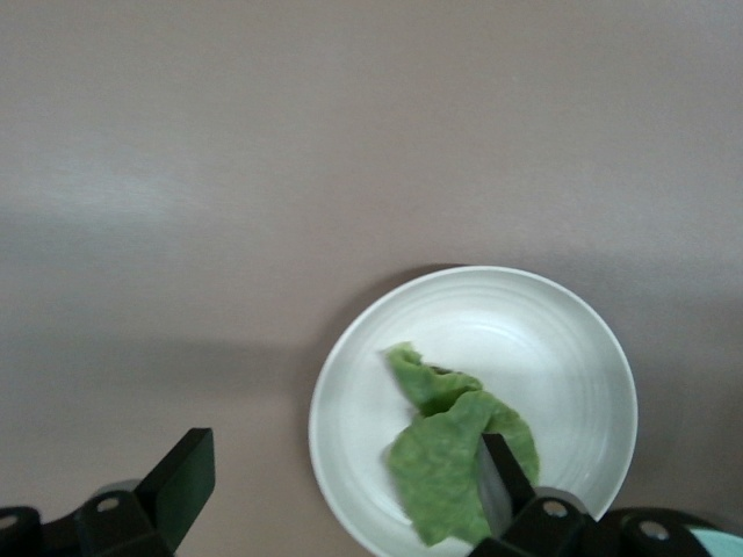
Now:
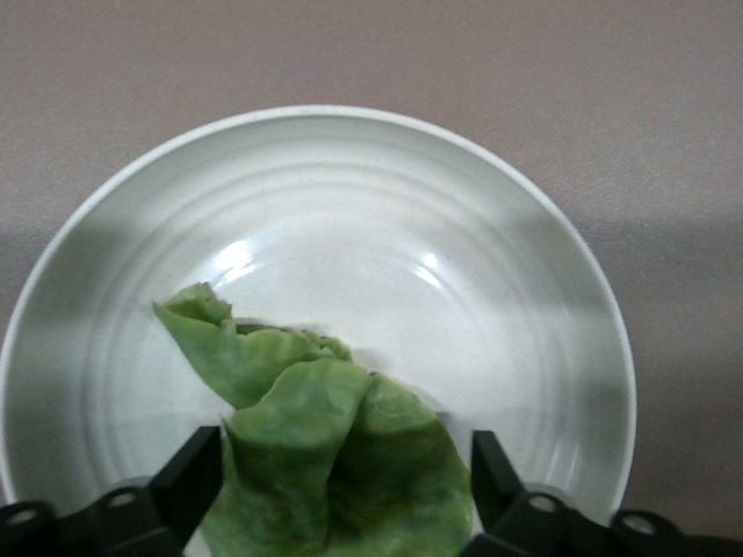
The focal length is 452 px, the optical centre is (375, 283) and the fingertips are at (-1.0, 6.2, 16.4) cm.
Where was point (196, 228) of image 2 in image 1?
[408, 313]
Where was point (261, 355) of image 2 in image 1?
[446, 385]
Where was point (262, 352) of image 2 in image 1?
[447, 384]
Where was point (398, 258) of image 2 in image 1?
[510, 332]
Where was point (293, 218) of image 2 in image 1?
[459, 311]
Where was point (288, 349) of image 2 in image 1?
[459, 384]
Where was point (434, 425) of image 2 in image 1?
[525, 426]
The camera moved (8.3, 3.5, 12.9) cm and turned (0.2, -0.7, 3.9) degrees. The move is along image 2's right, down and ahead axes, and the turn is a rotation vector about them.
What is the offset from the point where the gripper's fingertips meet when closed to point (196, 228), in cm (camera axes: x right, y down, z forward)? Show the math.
Same point in image 1: (408, 313)
Lens distortion: small
Corrected for the turn = (408, 313) rotated by (-0.2, 0.7, -3.9) degrees = (416, 312)
Shift in x = 416 - 196 = 220 px
Pixels from centre = 416 - 375 = 41 px
Depth = (focal length * move right - pixels from centre * move ahead) / shift = (452 * 8.3 - 41 * 12.9) / 220 = (3751.6 - 528.9) / 220 = 3222.7 / 220 = 14.6 cm
Right of the camera = (x - centre x) * depth / focal length = (196 - 375) * 14.6 / 452 = -5.8 cm
Down from the camera = (y - centre y) * depth / focal length = (228 - 283) * 14.6 / 452 = -1.8 cm
From the fingertips = (right, down, depth) - fingertips = (-5.8, -1.8, 14.6) - (-1.0, 6.2, 16.4) = (-4.8, -8.0, -1.8) cm
If I closed now, would that point be between the fingertips? no
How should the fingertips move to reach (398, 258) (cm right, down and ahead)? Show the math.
Same point in image 1: (510, 332)
Lens distortion: small
Corrected for the turn = (510, 332) rotated by (-0.2, 0.7, -3.9) degrees = (519, 324)
Shift in x = 519 - 398 = 121 px
Pixels from centre = 519 - 375 = 144 px
Depth = (focal length * move right - pixels from centre * move ahead) / shift = (452 * 8.3 - 144 * 12.9) / 121 = (3751.6 - 1857.6) / 121 = 1894 / 121 = 15.7 cm
Right of the camera = (x - centre x) * depth / focal length = (398 - 375) * 15.7 / 452 = 0.8 cm
Down from the camera = (y - centre y) * depth / focal length = (258 - 283) * 15.7 / 452 = -0.9 cm
From the fingertips = (right, down, depth) - fingertips = (0.8, -0.9, 15.7) - (-1.0, 6.2, 16.4) = (1.8, -7.1, -0.7) cm
If I closed now, would that point be between the fingertips? no
